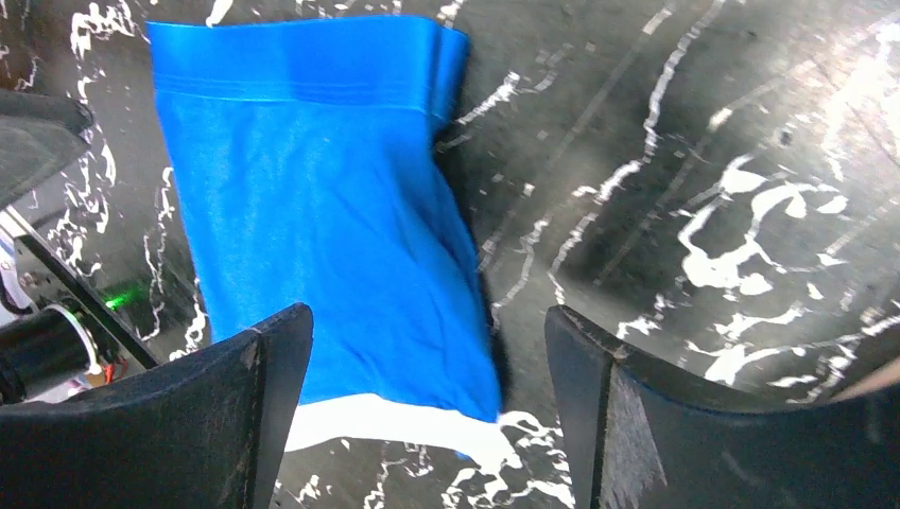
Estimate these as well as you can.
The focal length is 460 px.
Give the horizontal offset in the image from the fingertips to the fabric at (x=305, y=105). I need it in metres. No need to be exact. Left by 0.05 metres.
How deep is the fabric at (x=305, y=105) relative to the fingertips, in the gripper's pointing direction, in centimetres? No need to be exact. Approx. 9 centimetres.
